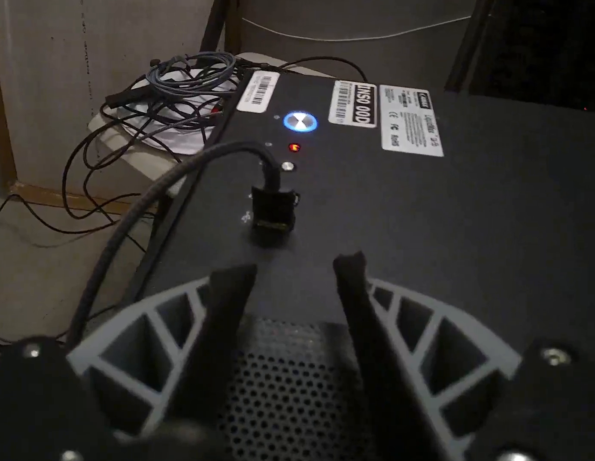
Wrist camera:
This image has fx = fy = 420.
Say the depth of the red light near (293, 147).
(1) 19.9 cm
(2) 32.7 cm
(1) 19.9 cm
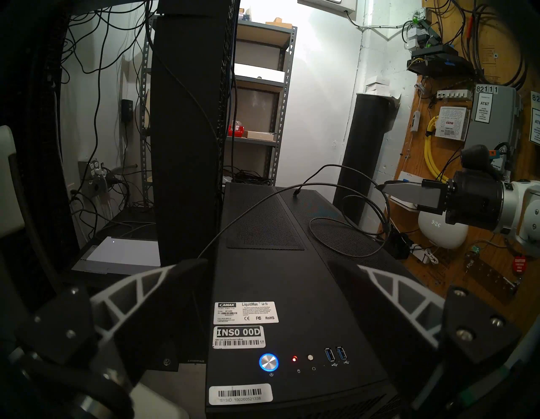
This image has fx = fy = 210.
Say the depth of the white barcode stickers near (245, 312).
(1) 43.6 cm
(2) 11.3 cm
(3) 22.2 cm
(3) 22.2 cm
